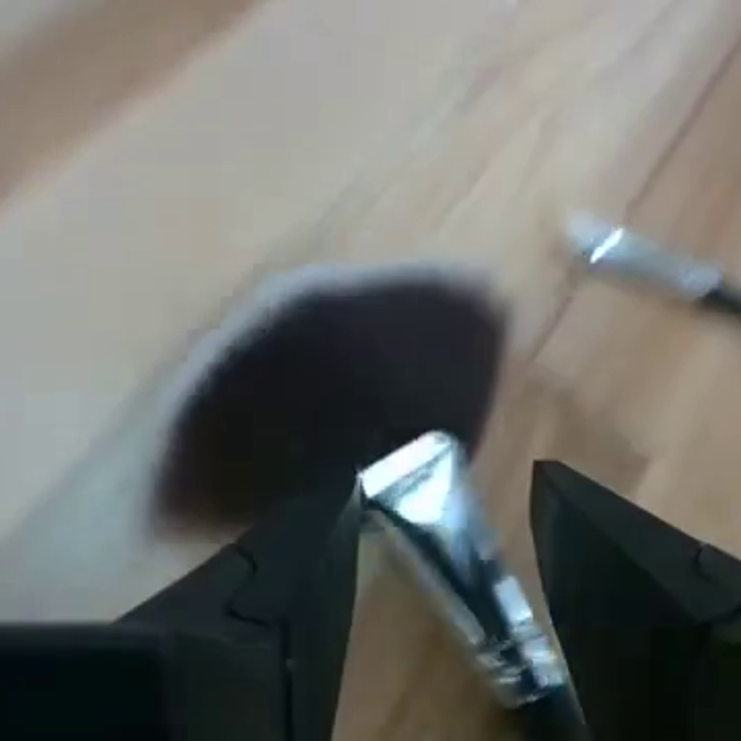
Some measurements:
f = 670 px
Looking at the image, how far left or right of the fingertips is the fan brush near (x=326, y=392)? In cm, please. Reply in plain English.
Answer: With respect to the gripper tips, the lateral displacement of the fan brush near (x=326, y=392) is 2.3 cm left.
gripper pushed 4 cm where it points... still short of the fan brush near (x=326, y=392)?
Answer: No.
